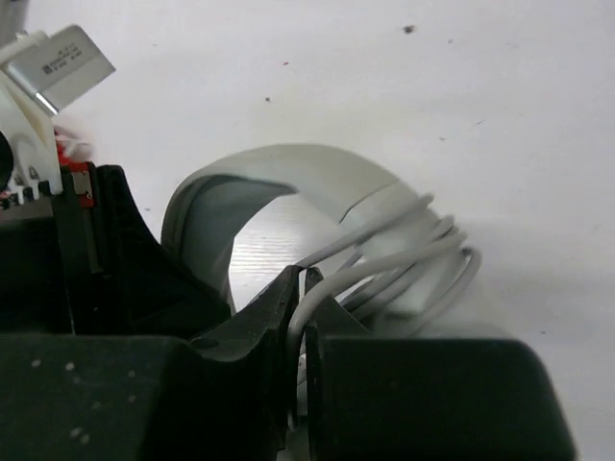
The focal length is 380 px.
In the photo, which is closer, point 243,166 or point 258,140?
point 243,166

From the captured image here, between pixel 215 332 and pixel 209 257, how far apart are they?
144 millimetres

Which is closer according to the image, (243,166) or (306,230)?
(243,166)

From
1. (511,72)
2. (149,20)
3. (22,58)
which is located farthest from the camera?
(149,20)

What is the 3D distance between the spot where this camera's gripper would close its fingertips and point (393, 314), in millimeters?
41

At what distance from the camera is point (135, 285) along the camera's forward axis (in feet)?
0.617

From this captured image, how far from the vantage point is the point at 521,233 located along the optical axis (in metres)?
0.349

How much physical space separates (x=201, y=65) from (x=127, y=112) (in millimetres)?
118

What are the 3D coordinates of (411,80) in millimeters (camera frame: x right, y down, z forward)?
(102, -157, 399)

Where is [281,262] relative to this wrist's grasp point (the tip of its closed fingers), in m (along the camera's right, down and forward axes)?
(-0.032, 0.019, 0.259)

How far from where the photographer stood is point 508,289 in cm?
34.5

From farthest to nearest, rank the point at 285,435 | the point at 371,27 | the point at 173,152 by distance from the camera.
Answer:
the point at 173,152 → the point at 371,27 → the point at 285,435

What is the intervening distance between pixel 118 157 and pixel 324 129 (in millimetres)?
275

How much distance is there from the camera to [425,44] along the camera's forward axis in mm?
400

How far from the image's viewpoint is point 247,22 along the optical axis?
46.4cm

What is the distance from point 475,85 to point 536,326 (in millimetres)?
239

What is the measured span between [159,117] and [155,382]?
0.508 metres

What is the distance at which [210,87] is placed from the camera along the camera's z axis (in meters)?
0.464

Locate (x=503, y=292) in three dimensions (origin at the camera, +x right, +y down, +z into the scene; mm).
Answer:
(173, 60, 346)

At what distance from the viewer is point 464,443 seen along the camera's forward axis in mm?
28

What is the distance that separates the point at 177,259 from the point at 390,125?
27.4cm

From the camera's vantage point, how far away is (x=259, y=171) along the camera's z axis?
16.4cm

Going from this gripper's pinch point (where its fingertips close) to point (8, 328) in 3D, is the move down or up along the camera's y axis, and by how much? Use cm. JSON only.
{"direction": "down", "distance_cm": 2.0}

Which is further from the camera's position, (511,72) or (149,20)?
(149,20)

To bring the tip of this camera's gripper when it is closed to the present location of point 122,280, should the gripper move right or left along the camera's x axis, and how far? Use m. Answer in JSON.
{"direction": "left", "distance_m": 0.084}

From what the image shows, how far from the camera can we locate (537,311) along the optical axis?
33.6 cm

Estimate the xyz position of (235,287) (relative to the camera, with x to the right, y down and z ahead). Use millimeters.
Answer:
(-89, 66, 417)
